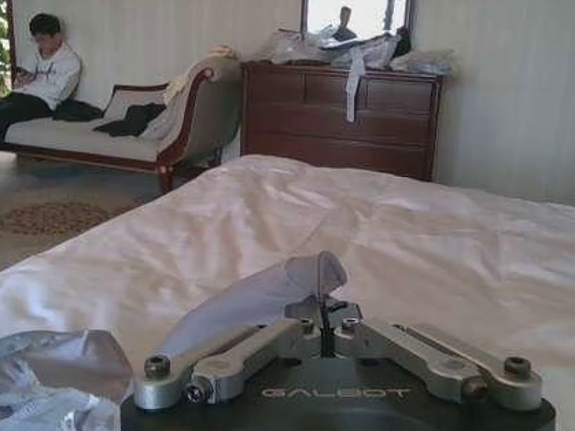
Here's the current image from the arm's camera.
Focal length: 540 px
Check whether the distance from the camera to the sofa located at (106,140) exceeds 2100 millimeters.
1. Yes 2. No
1. Yes
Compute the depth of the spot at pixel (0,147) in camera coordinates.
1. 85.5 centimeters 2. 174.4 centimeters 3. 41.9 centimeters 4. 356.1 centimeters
4. 356.1 centimeters
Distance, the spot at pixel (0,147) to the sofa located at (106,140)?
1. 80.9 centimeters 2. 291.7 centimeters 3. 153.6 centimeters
1. 80.9 centimeters
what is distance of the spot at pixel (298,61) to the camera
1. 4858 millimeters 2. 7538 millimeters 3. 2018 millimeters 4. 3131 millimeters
4. 3131 millimeters
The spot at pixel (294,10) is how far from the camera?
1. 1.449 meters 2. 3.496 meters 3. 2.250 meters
2. 3.496 meters
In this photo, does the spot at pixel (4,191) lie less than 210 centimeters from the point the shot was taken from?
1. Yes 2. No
2. No
